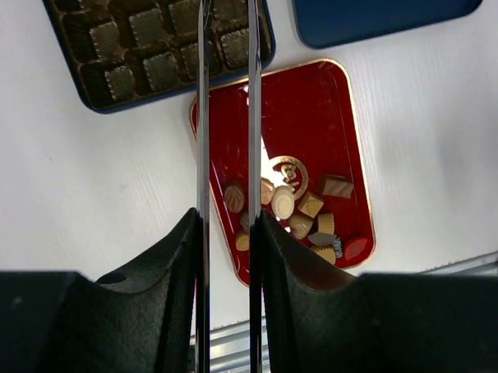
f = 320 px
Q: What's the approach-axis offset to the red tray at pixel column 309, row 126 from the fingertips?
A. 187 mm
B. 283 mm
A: A
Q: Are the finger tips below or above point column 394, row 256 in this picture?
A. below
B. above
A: B
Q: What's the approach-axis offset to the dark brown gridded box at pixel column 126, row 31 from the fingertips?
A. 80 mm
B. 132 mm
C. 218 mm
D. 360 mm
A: C
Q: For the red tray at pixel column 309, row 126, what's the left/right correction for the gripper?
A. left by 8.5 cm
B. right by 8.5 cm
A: B
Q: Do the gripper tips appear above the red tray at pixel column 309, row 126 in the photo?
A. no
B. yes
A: A
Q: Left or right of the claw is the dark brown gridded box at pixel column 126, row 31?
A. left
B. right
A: A
